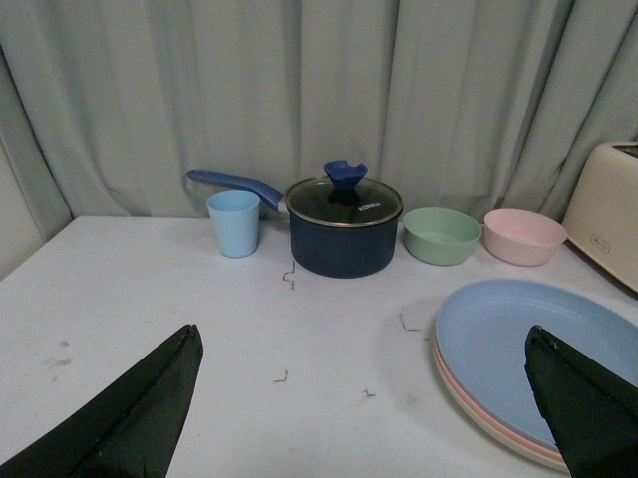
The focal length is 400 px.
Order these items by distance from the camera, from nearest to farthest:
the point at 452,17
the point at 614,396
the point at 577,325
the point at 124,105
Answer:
the point at 614,396
the point at 577,325
the point at 452,17
the point at 124,105

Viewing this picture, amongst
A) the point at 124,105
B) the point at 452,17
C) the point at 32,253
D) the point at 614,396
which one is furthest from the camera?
the point at 32,253

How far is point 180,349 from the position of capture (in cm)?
8.8

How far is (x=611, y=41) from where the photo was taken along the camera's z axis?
20.59 inches

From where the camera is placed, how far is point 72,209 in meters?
0.702

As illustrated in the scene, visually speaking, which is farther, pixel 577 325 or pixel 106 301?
pixel 106 301

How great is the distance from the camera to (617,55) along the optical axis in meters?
0.538

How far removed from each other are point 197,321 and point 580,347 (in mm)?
438

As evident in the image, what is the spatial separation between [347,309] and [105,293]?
1.065 ft

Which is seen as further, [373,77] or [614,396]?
[373,77]

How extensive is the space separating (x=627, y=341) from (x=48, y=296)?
0.696m

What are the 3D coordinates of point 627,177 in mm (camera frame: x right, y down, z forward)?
(419, -91, 535)

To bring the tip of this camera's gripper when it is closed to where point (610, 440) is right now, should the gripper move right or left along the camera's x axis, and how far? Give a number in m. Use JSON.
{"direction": "right", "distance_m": 0.046}

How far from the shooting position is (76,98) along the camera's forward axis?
57.3 cm

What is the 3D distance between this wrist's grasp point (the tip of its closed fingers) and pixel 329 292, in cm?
43.8

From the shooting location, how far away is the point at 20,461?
6.0cm

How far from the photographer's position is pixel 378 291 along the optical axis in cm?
54.1

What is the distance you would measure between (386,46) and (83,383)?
53.7cm

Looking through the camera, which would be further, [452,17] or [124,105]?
[124,105]

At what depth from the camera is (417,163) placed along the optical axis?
24.56 inches

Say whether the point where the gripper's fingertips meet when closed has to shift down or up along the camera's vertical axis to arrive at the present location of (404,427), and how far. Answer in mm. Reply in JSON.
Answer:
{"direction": "down", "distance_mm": 145}

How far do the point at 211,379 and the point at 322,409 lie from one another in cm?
11.8

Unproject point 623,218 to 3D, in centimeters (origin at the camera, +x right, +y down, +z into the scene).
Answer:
(41.9, -3.6, 54.2)

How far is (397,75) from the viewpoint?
537 mm

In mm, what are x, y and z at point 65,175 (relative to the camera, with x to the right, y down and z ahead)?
(-419, -115, 653)

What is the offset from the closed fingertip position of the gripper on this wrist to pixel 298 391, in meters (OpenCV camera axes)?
(-0.029, 0.124, 0.291)

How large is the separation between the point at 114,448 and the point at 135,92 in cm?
59.4
